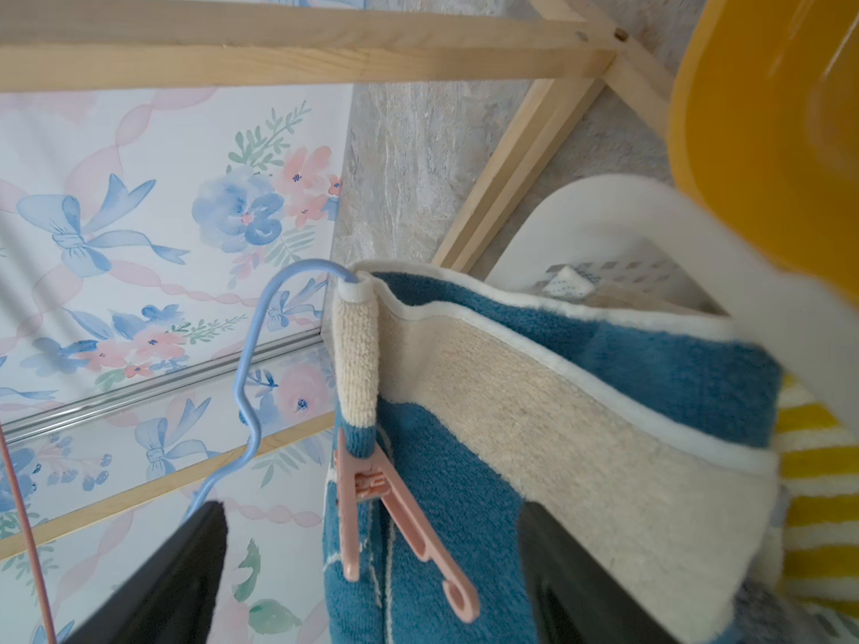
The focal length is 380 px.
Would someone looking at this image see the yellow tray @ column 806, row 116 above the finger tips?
yes
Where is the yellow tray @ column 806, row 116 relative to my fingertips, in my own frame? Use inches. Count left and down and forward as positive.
[-6.1, -3.3, 3.6]
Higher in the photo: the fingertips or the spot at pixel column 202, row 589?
the fingertips
